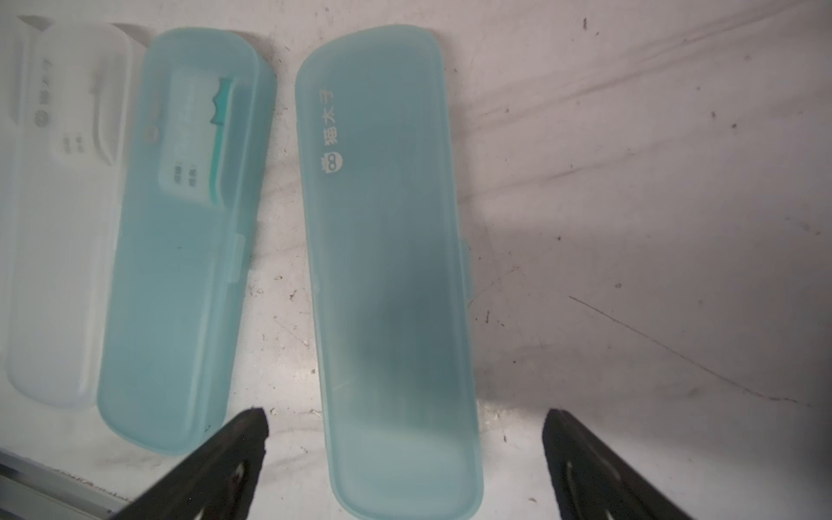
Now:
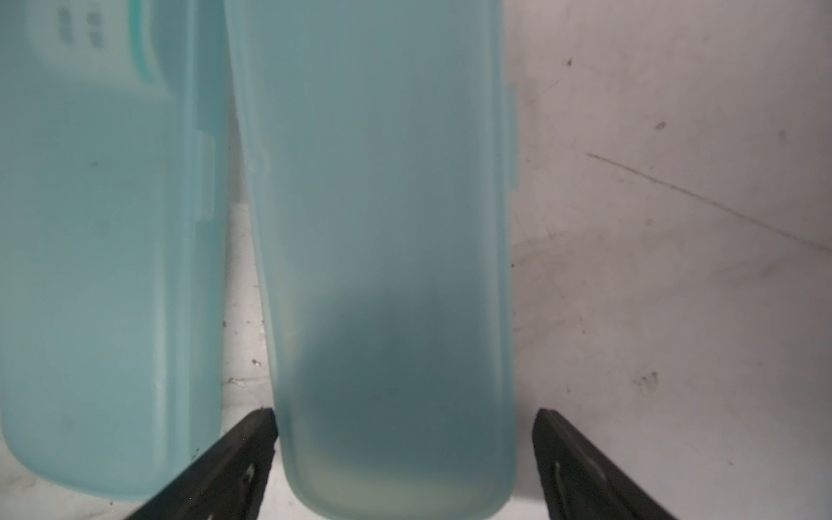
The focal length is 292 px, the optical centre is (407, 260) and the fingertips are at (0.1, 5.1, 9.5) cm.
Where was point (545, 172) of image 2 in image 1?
[540, 303]
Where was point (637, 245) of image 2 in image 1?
[600, 361]
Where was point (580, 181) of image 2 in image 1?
[563, 313]
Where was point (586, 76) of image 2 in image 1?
[570, 247]
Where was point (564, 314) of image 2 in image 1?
[549, 400]
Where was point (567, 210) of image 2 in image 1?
[554, 331]
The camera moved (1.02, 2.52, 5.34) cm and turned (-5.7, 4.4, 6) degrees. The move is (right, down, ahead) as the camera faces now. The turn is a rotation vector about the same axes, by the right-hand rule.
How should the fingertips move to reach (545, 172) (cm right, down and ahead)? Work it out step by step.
Same point in image 1: (540, 303)
Lens distortion: small, but non-square pixels can throw off triangulation
Estimated depth ≈ 9.2 cm
Right of the camera ≈ 4.4 cm
Down from the camera ≈ -2.6 cm
From the fingertips = (right, down, depth) - fingertips = (4.4, -2.6, 9.2) - (0.1, 5.1, 9.5) = (4.3, -7.7, -0.3) cm
Between the fingers? no
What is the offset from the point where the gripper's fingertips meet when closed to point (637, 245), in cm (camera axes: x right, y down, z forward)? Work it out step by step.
Same point in image 1: (600, 361)
Lens distortion: small
Corrected for the turn = (600, 361) rotated by (5.7, -4.4, -6) degrees = (572, 308)
Parallax in x = 572 - 637 = -65 px
Pixels from centre = 572 - 407 = 165 px
Depth = (focal length × move right - pixels from centre × move ahead) / parallax = (292 × 1.02 - 165 × 5.34) / (-65) = (297.84 - 881.1) / (-65) = -583.26 / (-65) = 9.0 cm
Right of the camera = (x - centre x) × depth / focal length = (637 - 407) × 9.0 / 292 = 7.1 cm
Down from the camera = (y - centre y) × depth / focal length = (245 - 260) × 9.0 / 292 = -0.5 cm
From the fingertips = (right, down, depth) - fingertips = (7.1, -0.5, 9.0) - (0.1, 5.1, 9.5) = (7.0, -5.6, -0.5) cm
Between the fingers? no
